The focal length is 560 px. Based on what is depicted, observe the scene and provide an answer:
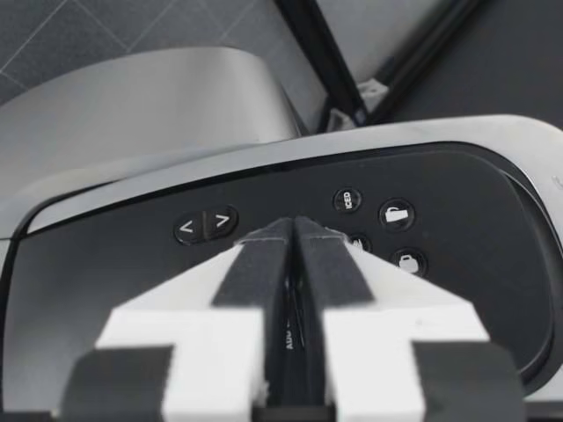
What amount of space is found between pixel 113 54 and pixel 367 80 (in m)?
0.231

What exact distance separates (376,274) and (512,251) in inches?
3.57

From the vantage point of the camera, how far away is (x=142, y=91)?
22.6cm

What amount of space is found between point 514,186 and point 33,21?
23.0 cm

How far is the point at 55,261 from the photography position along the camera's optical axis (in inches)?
7.64

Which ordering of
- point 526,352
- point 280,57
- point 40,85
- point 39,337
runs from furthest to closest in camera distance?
1. point 280,57
2. point 40,85
3. point 39,337
4. point 526,352

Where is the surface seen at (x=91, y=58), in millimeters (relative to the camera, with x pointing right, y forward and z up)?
(-111, 300, 80)

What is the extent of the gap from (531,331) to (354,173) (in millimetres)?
68

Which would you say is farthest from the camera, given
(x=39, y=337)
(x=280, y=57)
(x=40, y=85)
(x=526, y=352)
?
(x=280, y=57)

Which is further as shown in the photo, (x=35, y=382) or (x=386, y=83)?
(x=386, y=83)

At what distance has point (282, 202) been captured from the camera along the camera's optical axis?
17.7 centimetres

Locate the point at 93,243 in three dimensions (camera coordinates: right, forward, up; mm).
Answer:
(-70, 191, -12)

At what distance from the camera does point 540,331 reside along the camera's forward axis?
151 millimetres

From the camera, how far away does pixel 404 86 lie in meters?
0.473

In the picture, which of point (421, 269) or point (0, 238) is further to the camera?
point (0, 238)

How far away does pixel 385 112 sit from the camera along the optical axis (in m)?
0.470

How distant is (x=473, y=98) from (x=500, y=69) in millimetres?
32

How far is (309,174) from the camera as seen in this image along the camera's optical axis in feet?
0.588

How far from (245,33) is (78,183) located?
193 millimetres

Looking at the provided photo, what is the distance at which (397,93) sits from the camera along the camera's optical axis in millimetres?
472

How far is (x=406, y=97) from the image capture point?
0.475 meters

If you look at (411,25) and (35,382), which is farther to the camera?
(411,25)

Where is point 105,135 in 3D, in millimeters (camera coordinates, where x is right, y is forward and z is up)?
(-75, 219, 28)
